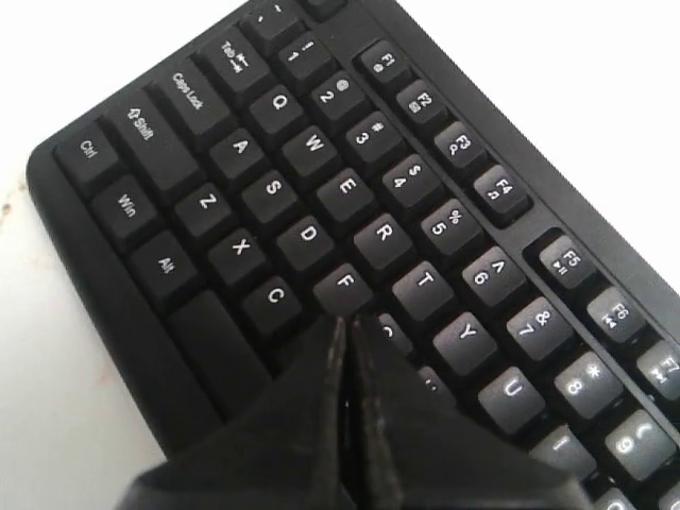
Are the gripper fingertips closer than 0.1 m to the keyboard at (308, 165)?
A) Yes
B) No
-> A) Yes
